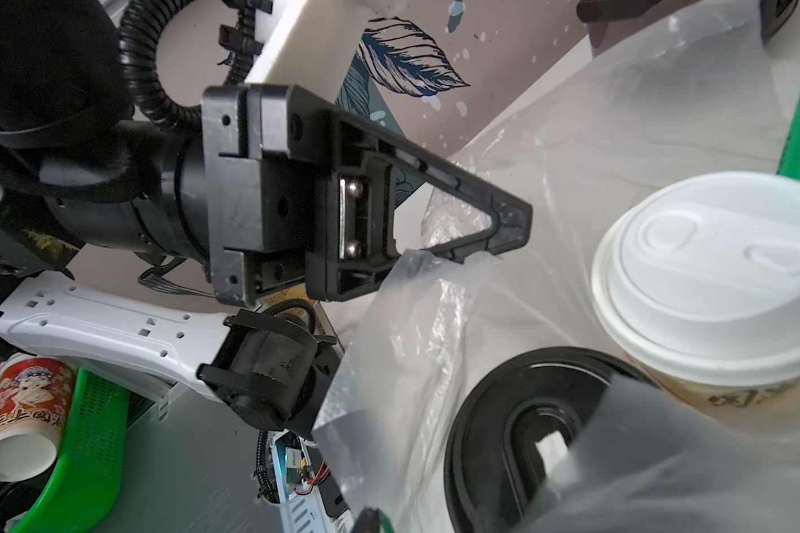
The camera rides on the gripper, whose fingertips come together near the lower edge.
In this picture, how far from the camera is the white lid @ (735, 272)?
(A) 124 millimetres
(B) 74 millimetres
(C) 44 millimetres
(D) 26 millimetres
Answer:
A
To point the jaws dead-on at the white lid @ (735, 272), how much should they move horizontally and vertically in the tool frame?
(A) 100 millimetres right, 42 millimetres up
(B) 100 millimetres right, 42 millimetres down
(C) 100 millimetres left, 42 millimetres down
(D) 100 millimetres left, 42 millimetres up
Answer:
A
